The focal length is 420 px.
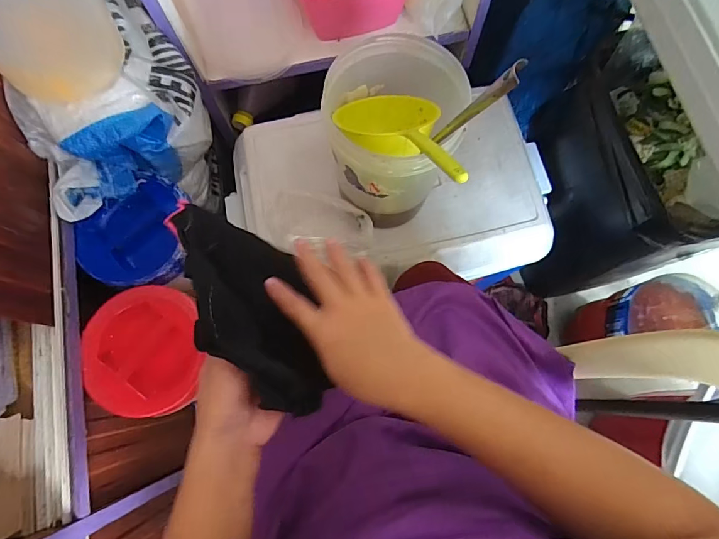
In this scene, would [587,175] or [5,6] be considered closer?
[5,6]

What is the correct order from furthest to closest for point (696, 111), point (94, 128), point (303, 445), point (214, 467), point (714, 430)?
1. point (714, 430)
2. point (94, 128)
3. point (303, 445)
4. point (696, 111)
5. point (214, 467)

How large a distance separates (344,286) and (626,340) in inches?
10.19

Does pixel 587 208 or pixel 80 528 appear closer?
pixel 80 528

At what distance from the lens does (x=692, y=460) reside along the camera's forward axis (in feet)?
2.140

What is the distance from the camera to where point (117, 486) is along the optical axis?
21.63 inches

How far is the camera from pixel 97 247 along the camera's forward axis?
56.3cm

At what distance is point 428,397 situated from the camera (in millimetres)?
290

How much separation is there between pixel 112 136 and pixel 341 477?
47.1cm

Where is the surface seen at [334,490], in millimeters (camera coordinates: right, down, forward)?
(-23, 200, 380)

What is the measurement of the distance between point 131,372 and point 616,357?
0.543 metres

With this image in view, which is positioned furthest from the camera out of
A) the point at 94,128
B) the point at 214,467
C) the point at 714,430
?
the point at 714,430

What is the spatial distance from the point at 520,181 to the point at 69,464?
0.711m

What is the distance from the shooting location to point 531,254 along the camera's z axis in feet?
2.232

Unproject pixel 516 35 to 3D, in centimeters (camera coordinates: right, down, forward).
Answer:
(25.3, -37.6, 67.5)

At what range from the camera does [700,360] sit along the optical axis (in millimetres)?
327

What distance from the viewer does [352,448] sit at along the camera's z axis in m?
0.395

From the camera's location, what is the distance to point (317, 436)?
424 millimetres

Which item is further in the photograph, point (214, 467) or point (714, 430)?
point (714, 430)

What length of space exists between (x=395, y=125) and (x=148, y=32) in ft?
1.150

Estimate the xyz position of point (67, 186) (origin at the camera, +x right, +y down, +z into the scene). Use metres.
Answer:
(-0.377, -0.108, 0.543)

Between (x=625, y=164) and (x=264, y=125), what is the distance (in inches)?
21.31

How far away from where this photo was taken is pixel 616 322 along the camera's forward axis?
747 millimetres
